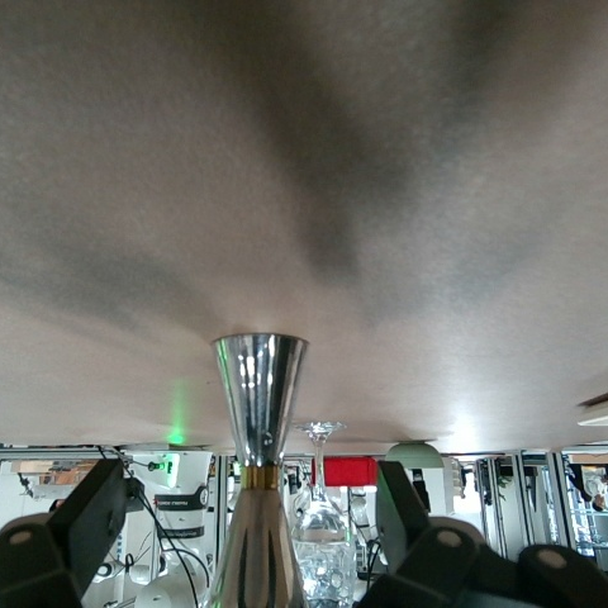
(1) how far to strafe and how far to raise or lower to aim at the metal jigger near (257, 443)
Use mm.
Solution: 2 millimetres right, 8 millimetres up.
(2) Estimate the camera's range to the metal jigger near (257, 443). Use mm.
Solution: 190 millimetres.
